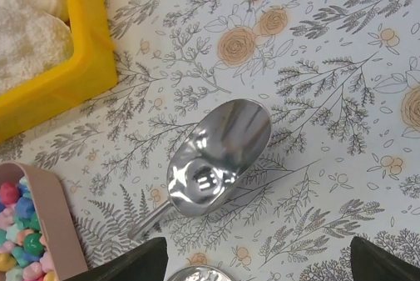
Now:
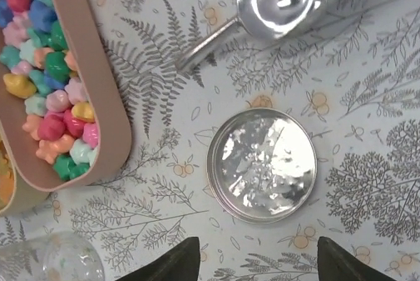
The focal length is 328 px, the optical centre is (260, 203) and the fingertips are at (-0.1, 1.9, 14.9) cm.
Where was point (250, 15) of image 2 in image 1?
[179, 199]
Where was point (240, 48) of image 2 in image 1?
[178, 217]
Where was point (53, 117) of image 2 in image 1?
out of view
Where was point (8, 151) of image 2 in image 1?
out of view
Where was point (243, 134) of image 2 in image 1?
out of view
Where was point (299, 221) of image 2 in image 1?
out of view
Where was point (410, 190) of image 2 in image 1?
out of view
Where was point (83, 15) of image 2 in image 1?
[58, 202]
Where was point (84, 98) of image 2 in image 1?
[55, 267]
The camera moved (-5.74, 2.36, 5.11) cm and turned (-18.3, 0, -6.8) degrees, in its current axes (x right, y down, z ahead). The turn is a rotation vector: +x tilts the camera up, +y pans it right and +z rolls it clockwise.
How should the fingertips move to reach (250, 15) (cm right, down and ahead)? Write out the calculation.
Same point in image 1: (179, 199)
Lens distortion: small
With the camera's turn undone = (179, 199) rotated by (18.3, 0, 6.8) degrees = (182, 80)
Disparity in x = 182 − 250 = -68 px
Pixels from centre = 182 − 260 = -78 px
Depth = (focal length × move right − pixels from centre × move ahead) ÷ disparity = (328 × (-5.74) − (-78) × 5.11) ÷ (-68) = (-1882.72 − (-398.58)) ÷ (-68) = -1484.14 ÷ (-68) = 21.8 cm
Right of the camera = (x − centre x) × depth ÷ focal length = (250 − 260) × 21.8 ÷ 328 = -0.7 cm
Down from the camera = (y − centre y) × depth ÷ focal length = (15 − 203) × 21.8 ÷ 328 = -12.5 cm
From the fingertips = (right, down, depth) − fingertips = (-0.7, -12.5, 21.8) − (-0.1, 1.9, 14.9) = (-0.6, -14.4, 6.9) cm
If I closed now, would that point be between the fingertips? no
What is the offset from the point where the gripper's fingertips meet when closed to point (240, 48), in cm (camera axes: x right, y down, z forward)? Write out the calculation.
Same point in image 1: (178, 217)
Lens distortion: small
With the camera's turn undone = (178, 217) rotated by (18.3, 0, 6.8) degrees = (180, 100)
Disparity in x = 180 − 240 = -60 px
Pixels from centre = 180 − 260 = -80 px
Depth = (focal length × move right − pixels from centre × move ahead) ÷ disparity = (328 × (-5.74) − (-80) × 5.11) ÷ (-60) = (-1882.72 − (-408.8)) ÷ (-60) = -1473.92 ÷ (-60) = 24.6 cm
Right of the camera = (x − centre x) × depth ÷ focal length = (240 − 260) × 24.6 ÷ 328 = -1.5 cm
Down from the camera = (y − centre y) × depth ÷ focal length = (48 − 203) × 24.6 ÷ 328 = -11.6 cm
From the fingertips = (right, down, depth) − fingertips = (-1.5, -11.6, 24.6) − (-0.1, 1.9, 14.9) = (-1.4, -13.5, 9.7) cm
If I closed now, would that point be between the fingertips? no
